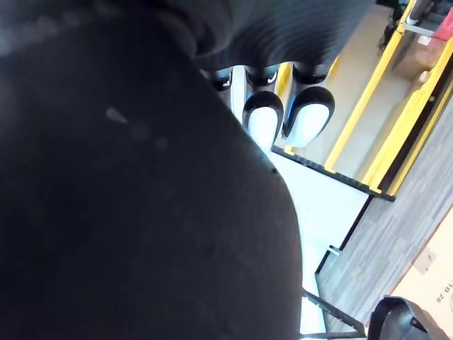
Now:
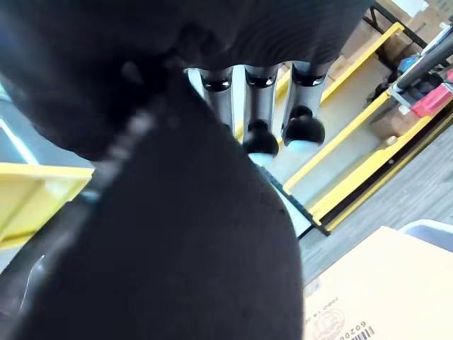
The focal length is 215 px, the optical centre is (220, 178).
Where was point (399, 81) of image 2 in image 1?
[410, 13]
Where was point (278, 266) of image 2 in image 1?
on the gripper
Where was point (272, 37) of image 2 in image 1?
on the gripper
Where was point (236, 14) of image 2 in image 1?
moved
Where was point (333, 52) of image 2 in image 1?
on the gripper
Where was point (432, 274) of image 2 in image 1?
out of view
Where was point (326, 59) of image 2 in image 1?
on the gripper
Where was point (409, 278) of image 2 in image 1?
out of view
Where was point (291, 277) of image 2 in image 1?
on the gripper
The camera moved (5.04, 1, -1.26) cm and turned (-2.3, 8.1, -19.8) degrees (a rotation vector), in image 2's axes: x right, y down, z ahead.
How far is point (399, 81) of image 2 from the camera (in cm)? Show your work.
Same point in image 1: (410, 13)
Lens distortion: too large to triangulate
Depth by eye ≈ 125.9 cm
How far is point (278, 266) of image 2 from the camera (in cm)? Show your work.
Same point in image 1: it moves with the camera, so can't triangulate
Depth by eye ≈ 6.3 cm
